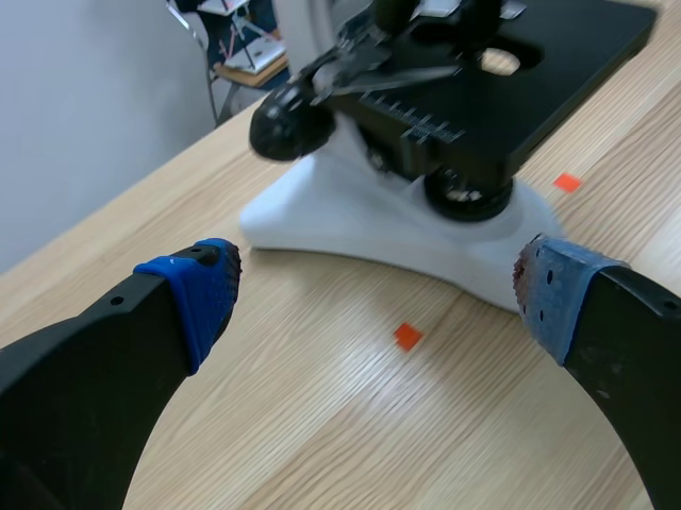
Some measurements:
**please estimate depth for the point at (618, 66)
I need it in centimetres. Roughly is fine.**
around 21 centimetres

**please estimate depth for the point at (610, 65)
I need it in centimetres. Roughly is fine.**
around 20 centimetres

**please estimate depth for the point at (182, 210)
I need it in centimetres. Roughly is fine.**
around 47 centimetres

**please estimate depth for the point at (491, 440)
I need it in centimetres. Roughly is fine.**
around 28 centimetres

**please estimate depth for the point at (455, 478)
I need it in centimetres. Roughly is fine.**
around 27 centimetres

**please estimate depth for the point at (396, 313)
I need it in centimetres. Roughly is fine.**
around 35 centimetres

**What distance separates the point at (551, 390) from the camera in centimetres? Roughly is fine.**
around 29 centimetres

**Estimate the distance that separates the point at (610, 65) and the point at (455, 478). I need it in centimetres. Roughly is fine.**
around 25 centimetres

